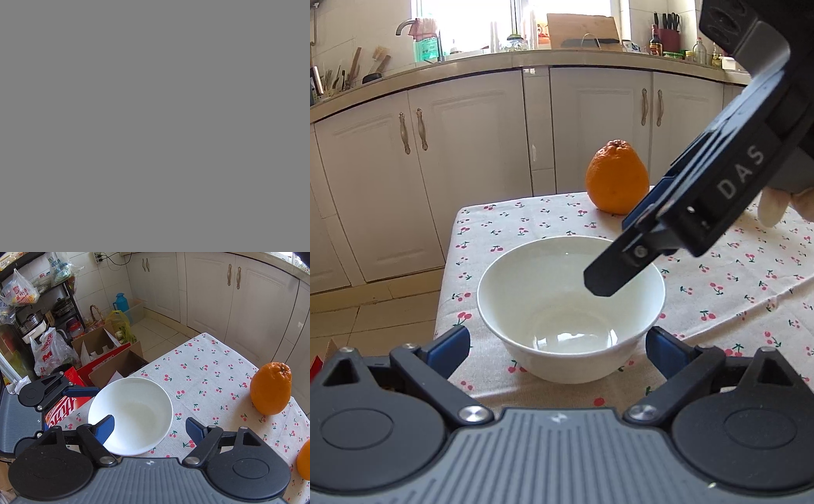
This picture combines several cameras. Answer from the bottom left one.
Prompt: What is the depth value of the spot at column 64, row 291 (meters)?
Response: Estimated at 1.022 m.

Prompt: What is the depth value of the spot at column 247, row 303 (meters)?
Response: Estimated at 0.584 m.

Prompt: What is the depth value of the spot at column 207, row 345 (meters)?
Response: Estimated at 0.312 m.

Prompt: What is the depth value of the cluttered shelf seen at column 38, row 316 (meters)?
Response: Estimated at 0.821 m.

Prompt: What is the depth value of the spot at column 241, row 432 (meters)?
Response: Estimated at 0.077 m.

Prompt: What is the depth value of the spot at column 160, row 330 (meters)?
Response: Estimated at 1.357 m.

